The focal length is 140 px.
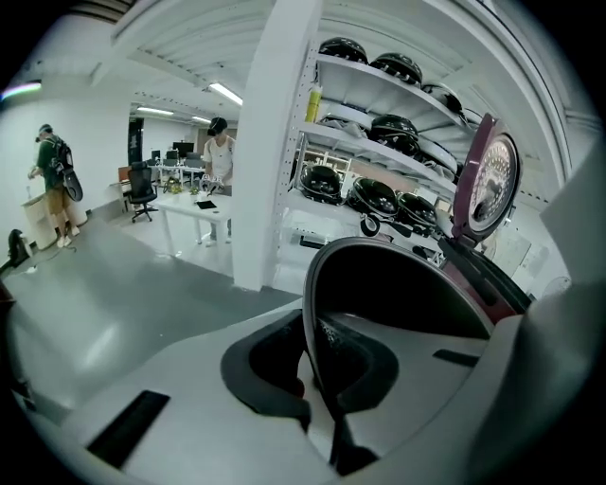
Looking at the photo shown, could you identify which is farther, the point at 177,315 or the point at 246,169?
the point at 177,315

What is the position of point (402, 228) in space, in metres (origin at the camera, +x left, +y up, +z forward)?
(-0.611, 0.085, 0.766)

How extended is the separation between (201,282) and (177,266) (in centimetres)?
34.5

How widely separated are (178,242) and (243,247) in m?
1.735

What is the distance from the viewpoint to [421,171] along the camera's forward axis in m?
0.644

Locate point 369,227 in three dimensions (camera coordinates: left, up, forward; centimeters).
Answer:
(-37.7, 8.4, 75.7)

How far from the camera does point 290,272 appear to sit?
136.5 cm

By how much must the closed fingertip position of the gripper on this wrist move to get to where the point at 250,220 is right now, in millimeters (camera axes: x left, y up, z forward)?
(307, 183, 679)

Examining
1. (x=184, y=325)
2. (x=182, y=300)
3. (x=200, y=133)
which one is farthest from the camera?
(x=200, y=133)

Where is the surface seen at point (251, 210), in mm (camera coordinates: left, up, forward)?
(285, 178, 762)

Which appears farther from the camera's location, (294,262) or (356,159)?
(356,159)

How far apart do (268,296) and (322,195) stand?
2.833 feet

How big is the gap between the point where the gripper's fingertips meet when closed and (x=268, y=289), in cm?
112.9

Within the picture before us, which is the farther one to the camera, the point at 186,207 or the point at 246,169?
the point at 186,207

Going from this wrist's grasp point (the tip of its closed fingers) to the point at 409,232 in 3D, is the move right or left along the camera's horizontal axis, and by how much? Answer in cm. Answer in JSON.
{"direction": "right", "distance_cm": 64.1}

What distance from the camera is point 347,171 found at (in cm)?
513.9

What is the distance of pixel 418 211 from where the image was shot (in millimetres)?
877

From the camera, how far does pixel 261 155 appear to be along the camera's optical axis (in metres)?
0.620

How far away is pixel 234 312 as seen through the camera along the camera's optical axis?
916mm

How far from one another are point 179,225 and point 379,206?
2967mm

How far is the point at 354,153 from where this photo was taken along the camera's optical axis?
1.094 meters

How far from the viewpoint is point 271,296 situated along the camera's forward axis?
1098mm

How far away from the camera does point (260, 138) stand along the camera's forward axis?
581 millimetres

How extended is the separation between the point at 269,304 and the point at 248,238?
545mm

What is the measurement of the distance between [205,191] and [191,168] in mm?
3569

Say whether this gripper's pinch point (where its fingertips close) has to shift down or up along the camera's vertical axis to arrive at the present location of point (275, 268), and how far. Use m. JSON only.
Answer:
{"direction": "down", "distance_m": 0.144}

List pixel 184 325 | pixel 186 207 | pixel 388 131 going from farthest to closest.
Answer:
pixel 186 207, pixel 184 325, pixel 388 131
